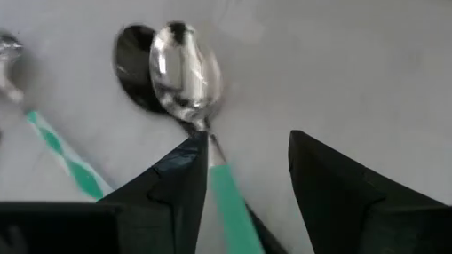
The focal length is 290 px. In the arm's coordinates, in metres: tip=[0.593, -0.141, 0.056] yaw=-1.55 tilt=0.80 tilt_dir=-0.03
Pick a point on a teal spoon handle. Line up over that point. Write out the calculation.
Teal spoon handle: pixel (239, 226)
Where the gripper would land: (232, 175)
Offset right in the image: about 0.002 m
Offset up in the image: about -0.026 m
Image right, in the arm's axes = (cos(yaw), sin(yaw)) = (cos(-1.55), sin(-1.55)) = (0.021, -1.000)
Image up, in the arm's axes = (-sin(yaw), cos(yaw)) = (1.000, 0.021)
Move = offset right * image right + offset up * image up = 0.002 * (0.021, -1.000) + (-0.026) * (1.000, 0.021) = (-0.026, -0.003) m
Target = tip + move = (0.593, -0.141) + (-0.026, -0.003) = (0.567, -0.144) m
Length of the move = sqrt((-0.026)^2 + (-0.003)^2) = 0.026 m
Lined up already (within 0.02 m)? 0.026 >= 0.02, so no
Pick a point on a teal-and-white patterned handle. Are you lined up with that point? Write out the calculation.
Teal-and-white patterned handle: pixel (91, 183)
Where the gripper would land: (232, 175)
Offset right in the image: about -0.079 m
Offset up in the image: about -0.004 m
Image right, in the arm's axes = (cos(yaw), sin(yaw)) = (cos(-1.55), sin(-1.55)) = (0.021, -1.000)
Image up, in the arm's axes = (-sin(yaw), cos(yaw)) = (1.000, 0.021)
Move = offset right * image right + offset up * image up = -0.079 * (0.021, -1.000) + (-0.004) * (1.000, 0.021) = (-0.006, 0.079) m
Target = tip + move = (0.593, -0.141) + (-0.006, 0.079) = (0.587, -0.062) m
Length of the move = sqrt((-0.006)^2 + 0.079^2) = 0.079 m
Lined up (within 0.02 m)? 0.079 >= 0.02, so no
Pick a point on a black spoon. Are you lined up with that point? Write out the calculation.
Black spoon: pixel (134, 40)
Where the gripper would land: (232, 175)
Offset right in the image: about -0.064 m
Offset up in the image: about 0.086 m
Image right, in the arm's axes = (cos(yaw), sin(yaw)) = (cos(-1.55), sin(-1.55)) = (0.021, -1.000)
Image up, in the arm's axes = (-sin(yaw), cos(yaw)) = (1.000, 0.021)
Move = offset right * image right + offset up * image up = -0.064 * (0.021, -1.000) + 0.086 * (1.000, 0.021) = (0.085, 0.066) m
Target = tip + move = (0.593, -0.141) + (0.085, 0.066) = (0.678, -0.075) m
Length of the move = sqrt(0.085^2 + 0.066^2) = 0.108 m
Lined up (within 0.02 m)? 0.108 >= 0.02, so no
